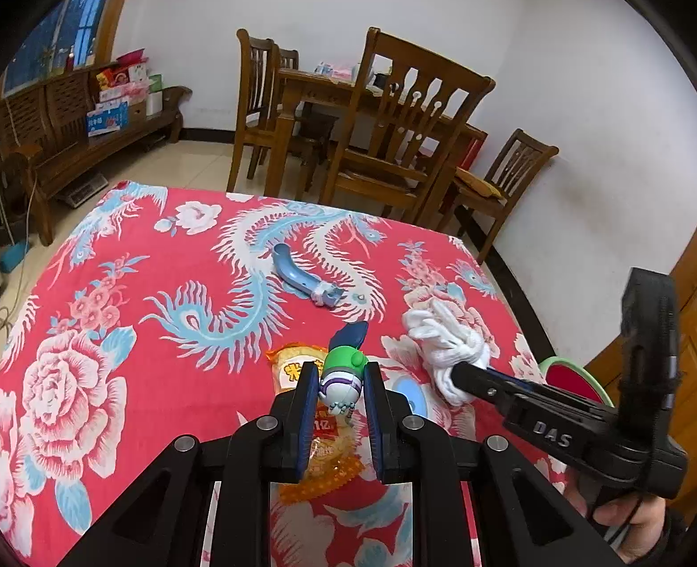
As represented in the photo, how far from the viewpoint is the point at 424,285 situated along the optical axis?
0.314 metres

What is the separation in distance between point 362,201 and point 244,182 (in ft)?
2.560

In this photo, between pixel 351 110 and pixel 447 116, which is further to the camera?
pixel 447 116

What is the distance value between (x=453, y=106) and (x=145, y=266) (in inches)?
98.92

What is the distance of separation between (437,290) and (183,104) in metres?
2.657

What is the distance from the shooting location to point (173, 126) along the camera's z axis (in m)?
1.770

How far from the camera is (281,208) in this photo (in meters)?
0.343

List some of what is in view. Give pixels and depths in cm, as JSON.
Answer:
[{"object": "toy", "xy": [343, 378], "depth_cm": 11.2}]

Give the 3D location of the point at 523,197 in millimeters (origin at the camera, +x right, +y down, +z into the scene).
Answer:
(1093, -552, 1405)

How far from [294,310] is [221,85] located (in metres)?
2.468

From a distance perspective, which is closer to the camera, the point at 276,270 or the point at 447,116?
the point at 276,270

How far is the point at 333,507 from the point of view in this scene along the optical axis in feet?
0.394

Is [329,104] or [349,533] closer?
[349,533]

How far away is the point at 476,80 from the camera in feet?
1.971

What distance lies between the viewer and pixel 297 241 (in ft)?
0.978

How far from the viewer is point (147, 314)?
173mm

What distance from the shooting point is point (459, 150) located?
99.6 cm

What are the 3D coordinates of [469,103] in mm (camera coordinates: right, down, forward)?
(393, -588, 687)
